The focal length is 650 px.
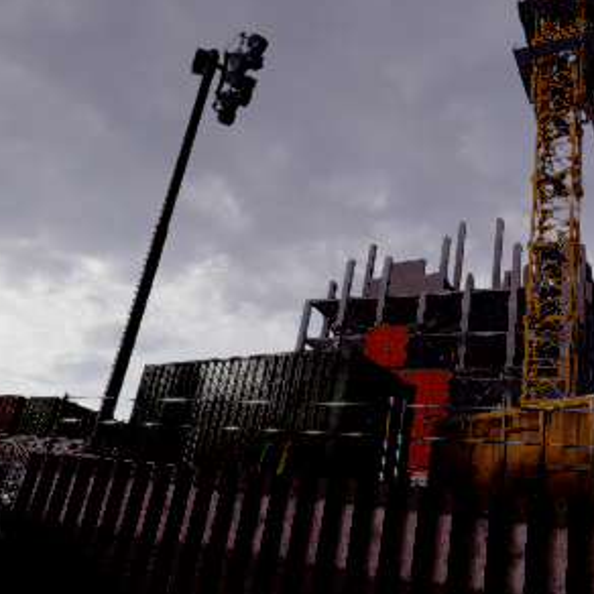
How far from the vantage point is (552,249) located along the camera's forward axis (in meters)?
40.0

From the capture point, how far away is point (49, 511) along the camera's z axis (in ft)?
41.6

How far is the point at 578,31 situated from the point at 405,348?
29.0m

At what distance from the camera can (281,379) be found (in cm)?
1277

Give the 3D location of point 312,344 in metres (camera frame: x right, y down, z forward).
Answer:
(1.58, 4.76, 63.03)

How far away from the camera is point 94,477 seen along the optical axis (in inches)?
489

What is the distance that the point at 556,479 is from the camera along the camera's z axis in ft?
31.0

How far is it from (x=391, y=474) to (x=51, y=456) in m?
6.86

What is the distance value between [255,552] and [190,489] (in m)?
1.90

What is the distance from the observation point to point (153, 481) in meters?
11.7

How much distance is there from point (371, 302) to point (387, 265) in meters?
3.76

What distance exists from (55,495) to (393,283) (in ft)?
177

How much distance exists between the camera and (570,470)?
922cm

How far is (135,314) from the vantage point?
49.5ft

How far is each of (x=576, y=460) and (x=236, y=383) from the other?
270 inches

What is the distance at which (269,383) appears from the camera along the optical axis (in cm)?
1291

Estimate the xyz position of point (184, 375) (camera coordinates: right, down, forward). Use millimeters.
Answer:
(-2522, 1799, 14778)

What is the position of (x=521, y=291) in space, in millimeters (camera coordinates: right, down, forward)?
(18849, -328, 53609)
